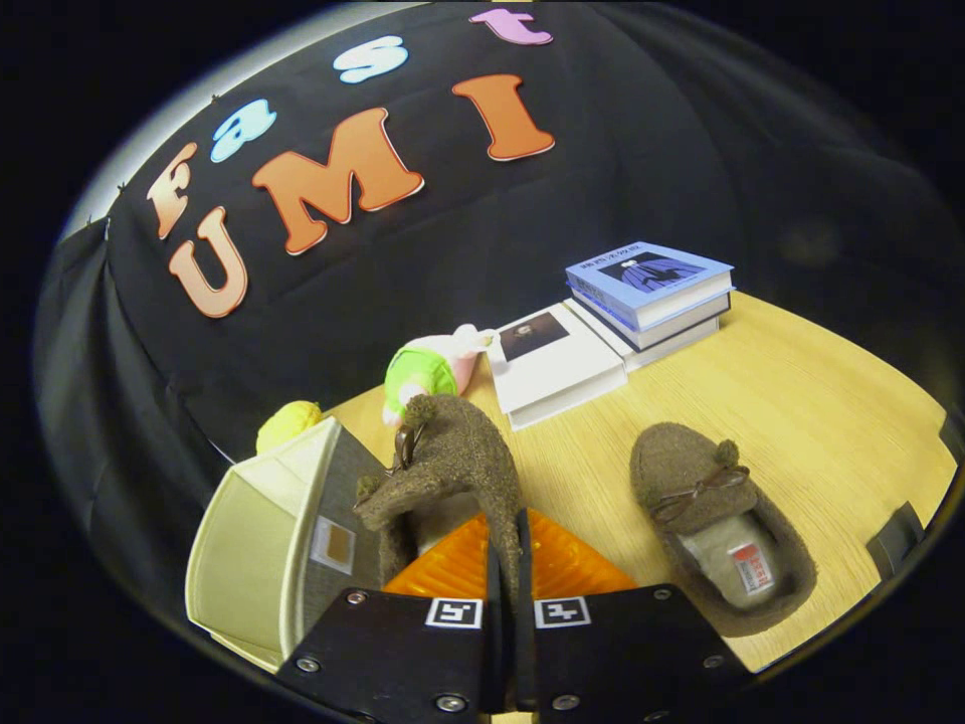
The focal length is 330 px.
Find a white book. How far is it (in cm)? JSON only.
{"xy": [557, 368], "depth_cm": 43.3}
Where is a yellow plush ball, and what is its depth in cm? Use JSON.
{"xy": [298, 415], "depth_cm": 52.9}
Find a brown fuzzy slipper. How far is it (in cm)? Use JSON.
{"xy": [718, 524], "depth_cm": 16.1}
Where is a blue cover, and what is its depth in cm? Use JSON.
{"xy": [642, 273], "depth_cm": 42.6}
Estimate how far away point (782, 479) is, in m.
0.20
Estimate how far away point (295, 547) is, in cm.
13.4
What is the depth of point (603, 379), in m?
0.40
